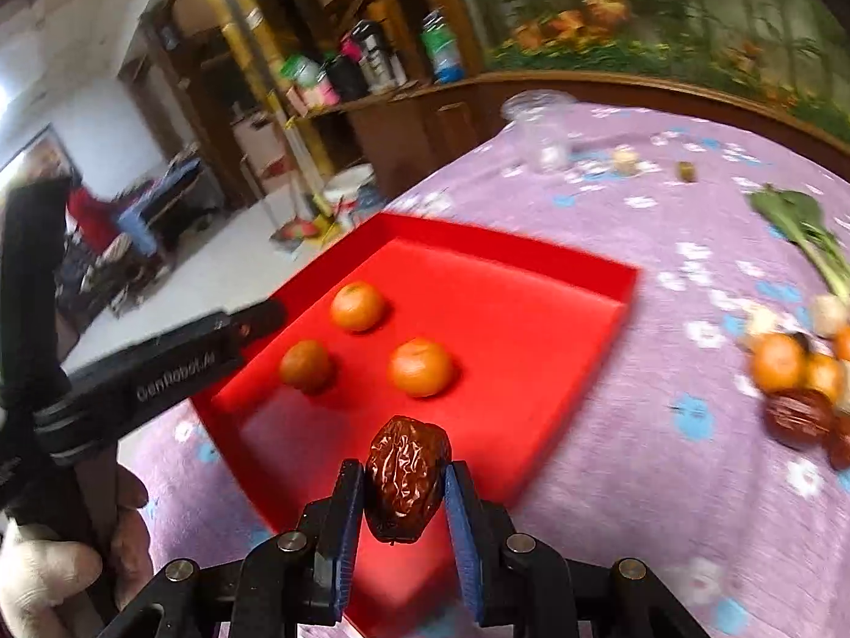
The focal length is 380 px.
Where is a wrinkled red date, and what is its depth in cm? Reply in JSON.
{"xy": [407, 463], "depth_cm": 11.3}
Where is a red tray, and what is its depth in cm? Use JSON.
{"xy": [526, 314], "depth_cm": 23.1}
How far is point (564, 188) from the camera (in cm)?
32.0
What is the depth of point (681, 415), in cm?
15.5
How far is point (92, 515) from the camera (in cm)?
10.3
